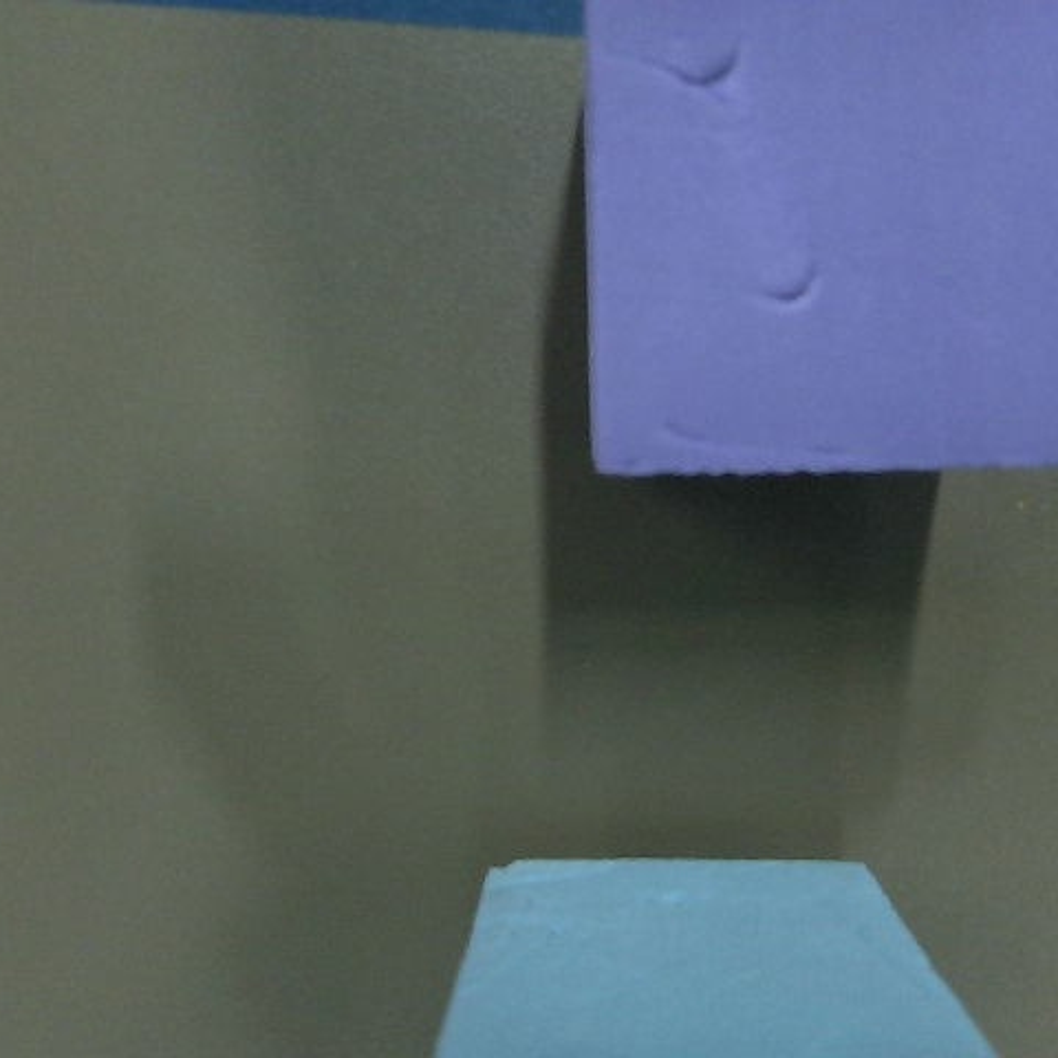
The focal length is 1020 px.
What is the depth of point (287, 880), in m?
0.176
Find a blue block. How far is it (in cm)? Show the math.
Location: (596, 957)
Edge pixels: (466, 958), (924, 958)
Size in the image = 924 - 466 = 458 px
Physical size ≈ 6.0 cm
Distance = focal length × physical size / size in the image = 1020 × 6.0 / 458 = 13.4 cm
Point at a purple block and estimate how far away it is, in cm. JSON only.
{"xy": [871, 208], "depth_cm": 10.9}
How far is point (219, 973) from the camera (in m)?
0.178
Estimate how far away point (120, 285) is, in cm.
16.3
